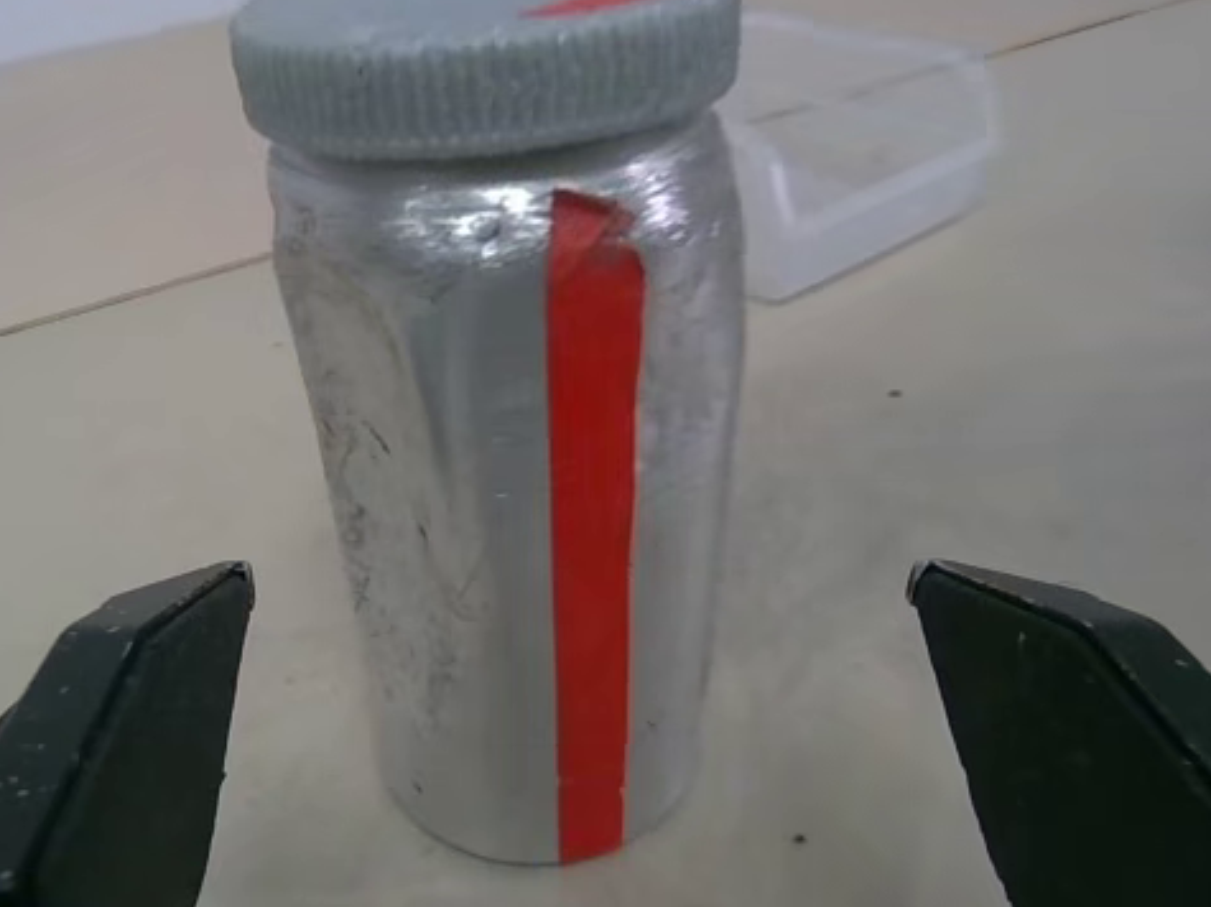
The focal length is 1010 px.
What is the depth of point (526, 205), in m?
0.086
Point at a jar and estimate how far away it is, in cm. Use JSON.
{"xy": [513, 439], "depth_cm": 9.7}
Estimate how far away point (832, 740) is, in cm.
15.2
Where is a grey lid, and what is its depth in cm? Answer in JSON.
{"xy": [488, 44], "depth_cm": 7.8}
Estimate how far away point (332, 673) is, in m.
0.170
